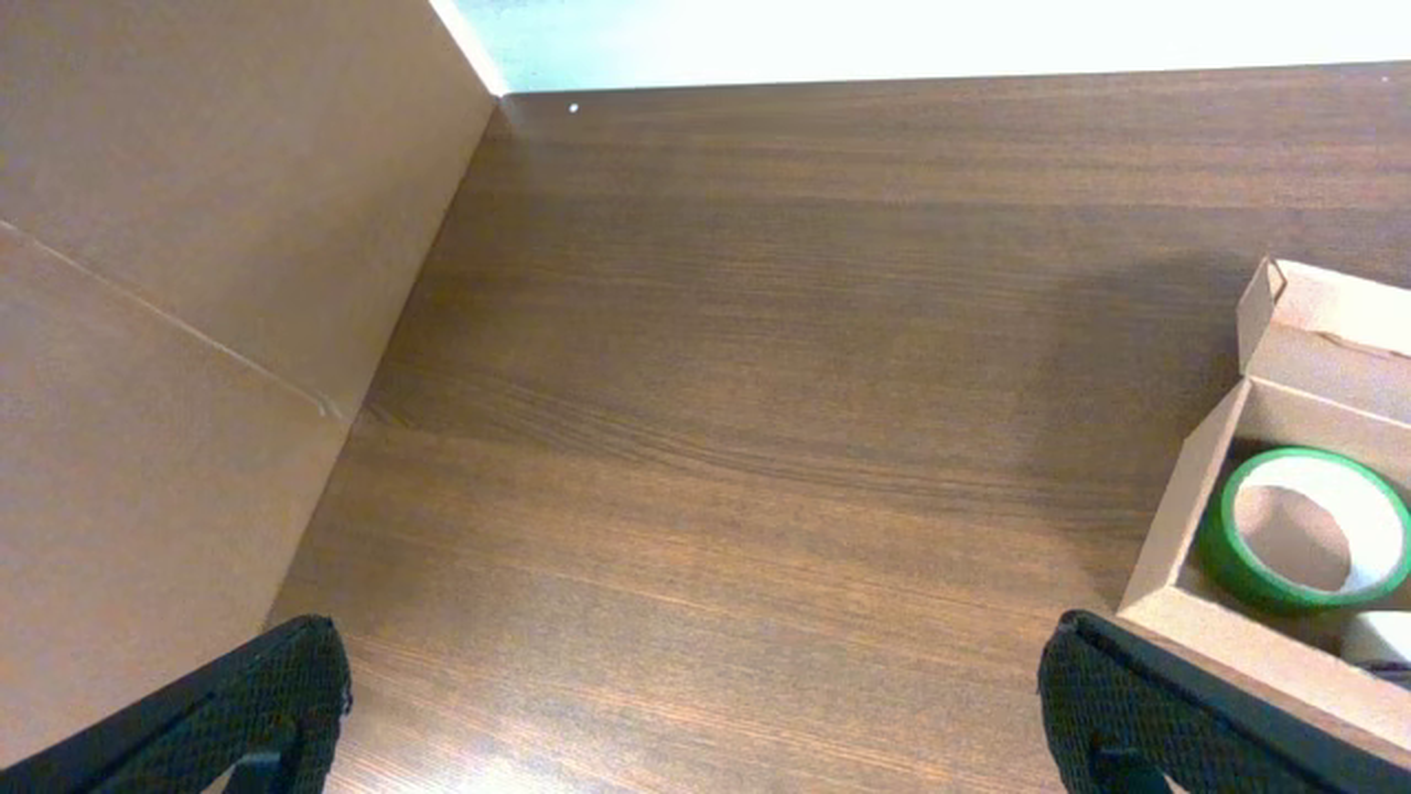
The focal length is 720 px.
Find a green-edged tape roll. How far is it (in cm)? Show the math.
Location: (1310, 473)
Edge pixels: (1304, 448), (1304, 609)
Apparent size = 609 - 448 = 161 px
True size ~ 9.3 cm
Depth = focal length * true size / apparent size = 720 * 9.3 / 161 = 41.6 cm
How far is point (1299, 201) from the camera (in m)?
0.535
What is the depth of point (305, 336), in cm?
62.8
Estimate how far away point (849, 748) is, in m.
0.460
